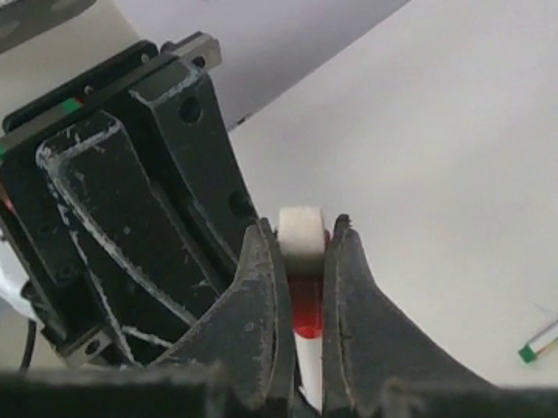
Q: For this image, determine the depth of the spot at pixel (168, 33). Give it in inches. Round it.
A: 28 inches.
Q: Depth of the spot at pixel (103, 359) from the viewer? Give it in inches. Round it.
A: 9 inches.
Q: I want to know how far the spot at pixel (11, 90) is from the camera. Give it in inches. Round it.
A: 7 inches.
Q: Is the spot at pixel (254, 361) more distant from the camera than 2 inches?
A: Yes.
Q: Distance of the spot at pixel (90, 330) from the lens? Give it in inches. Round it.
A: 9 inches.
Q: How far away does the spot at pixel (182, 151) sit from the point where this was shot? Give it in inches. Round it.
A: 8 inches.
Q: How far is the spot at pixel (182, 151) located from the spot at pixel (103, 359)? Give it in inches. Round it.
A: 3 inches.
